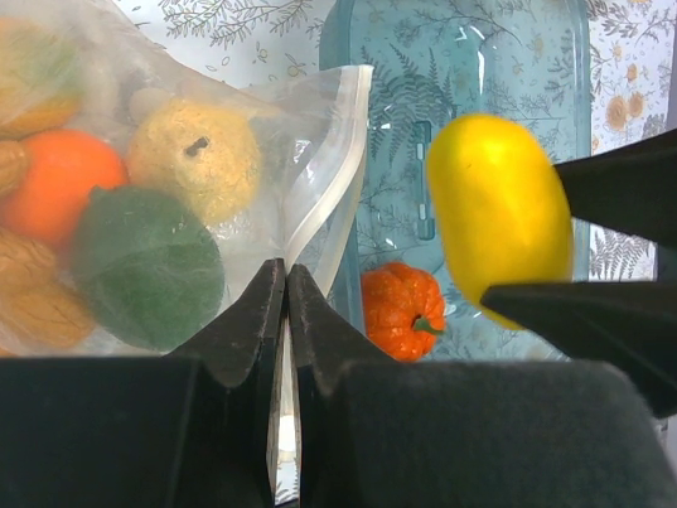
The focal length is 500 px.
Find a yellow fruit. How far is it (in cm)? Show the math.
Location: (503, 216)
Edge pixels: (442, 233), (567, 205)
Apparent span = sqrt((567 - 442)^2 + (233 - 205)^2) = 128 px
True span: about 5.4 cm
Distance = focal length * true span / apparent span = 500 * 5.4 / 128 = 21.1 cm
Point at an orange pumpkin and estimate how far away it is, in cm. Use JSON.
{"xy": [405, 322], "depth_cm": 37.5}
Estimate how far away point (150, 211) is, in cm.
22.4
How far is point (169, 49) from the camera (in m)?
0.327
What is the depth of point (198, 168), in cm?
23.8
